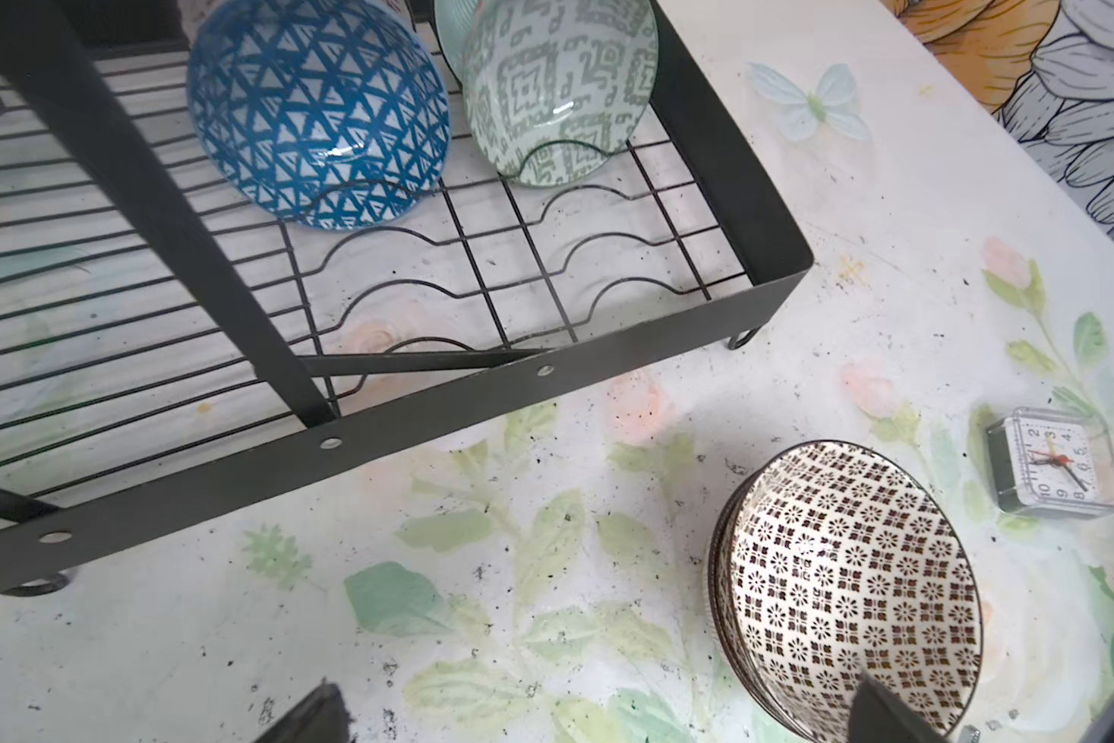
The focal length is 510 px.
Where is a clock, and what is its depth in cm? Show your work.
Location: (1052, 457)
Edges: (1045, 409), (1062, 515)
Apparent size = sqrt((1062 - 1045)**2 + (515 - 409)**2) = 107 px
Actual size ~ 6.4 cm
Distance from the camera = focal length * actual size / apparent size = 510 * 6.4 / 107 = 30.5 cm
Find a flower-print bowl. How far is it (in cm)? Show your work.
Location: (561, 55)
Edges: (464, 86), (652, 86)
Apparent size = 652 - 464 = 188 px
Actual size ~ 11.5 cm
Distance from the camera = focal length * actual size / apparent size = 510 * 11.5 / 188 = 31.2 cm
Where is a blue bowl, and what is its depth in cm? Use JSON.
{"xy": [318, 93], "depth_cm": 28.4}
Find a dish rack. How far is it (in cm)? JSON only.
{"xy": [156, 353], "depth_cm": 26.5}
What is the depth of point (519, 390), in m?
0.250
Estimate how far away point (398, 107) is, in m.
0.294
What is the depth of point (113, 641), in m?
0.223
